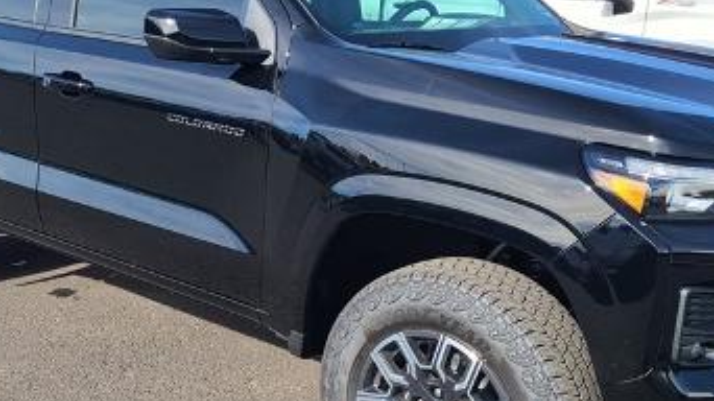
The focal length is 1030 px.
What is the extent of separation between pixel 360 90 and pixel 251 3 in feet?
1.86

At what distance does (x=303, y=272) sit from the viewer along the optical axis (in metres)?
3.15

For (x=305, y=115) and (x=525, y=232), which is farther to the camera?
(x=305, y=115)

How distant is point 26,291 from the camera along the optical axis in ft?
16.9

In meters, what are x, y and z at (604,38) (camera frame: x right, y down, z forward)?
(0.93, -0.61, 3.93)

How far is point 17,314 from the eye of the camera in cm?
483

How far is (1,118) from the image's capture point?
4.10 meters

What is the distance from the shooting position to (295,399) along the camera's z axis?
13.1 ft

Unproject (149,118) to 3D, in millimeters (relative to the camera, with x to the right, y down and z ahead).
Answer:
(-708, -281, 3519)

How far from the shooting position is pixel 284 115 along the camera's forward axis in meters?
3.15

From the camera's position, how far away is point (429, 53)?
320 centimetres

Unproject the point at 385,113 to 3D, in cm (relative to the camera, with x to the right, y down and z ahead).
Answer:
(8, -25, 295)

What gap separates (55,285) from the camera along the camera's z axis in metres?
5.27

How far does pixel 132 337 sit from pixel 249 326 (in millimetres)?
526

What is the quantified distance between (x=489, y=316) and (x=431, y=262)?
30cm

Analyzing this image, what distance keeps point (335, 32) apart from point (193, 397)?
1591 millimetres

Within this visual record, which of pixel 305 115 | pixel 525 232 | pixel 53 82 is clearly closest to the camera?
pixel 525 232

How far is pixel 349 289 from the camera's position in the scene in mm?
3336

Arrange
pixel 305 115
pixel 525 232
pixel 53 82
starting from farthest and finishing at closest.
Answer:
pixel 53 82
pixel 305 115
pixel 525 232

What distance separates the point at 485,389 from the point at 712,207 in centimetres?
78

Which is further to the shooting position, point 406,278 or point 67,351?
point 67,351

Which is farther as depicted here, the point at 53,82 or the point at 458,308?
the point at 53,82

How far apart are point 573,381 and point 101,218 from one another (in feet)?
6.34
